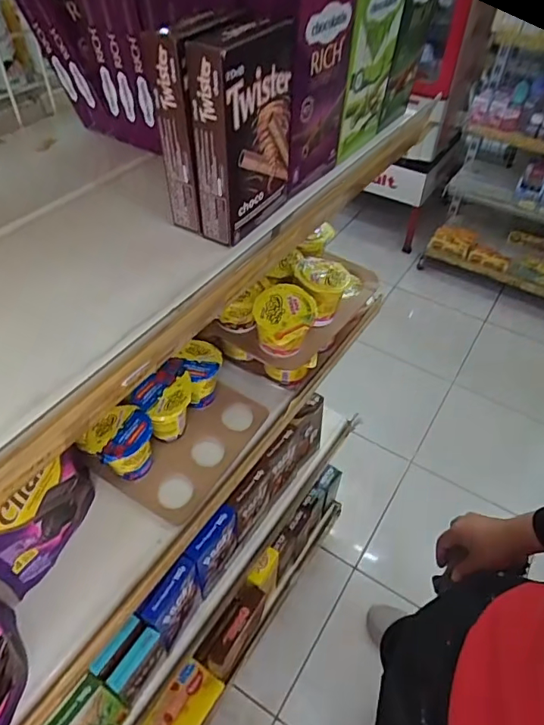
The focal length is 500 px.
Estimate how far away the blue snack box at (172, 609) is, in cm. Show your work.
Endpoints: (193, 563), (150, 627)
True size ≈ 10.7 cm
Apparent size = sqrt((193 - 150)^2 + (627 - 563)^2) = 77 px
Distance from the camera = focal length * true size / apparent size = 500 * 10.7 / 77 = 69.5 cm
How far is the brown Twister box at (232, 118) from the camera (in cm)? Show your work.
Endpoints: (234, 24), (234, 245)
True size ≈ 16.5 cm
Apparent size = 245 - 24 = 221 px
Distance from the camera = focal length * true size / apparent size = 500 * 16.5 / 221 = 37.3 cm
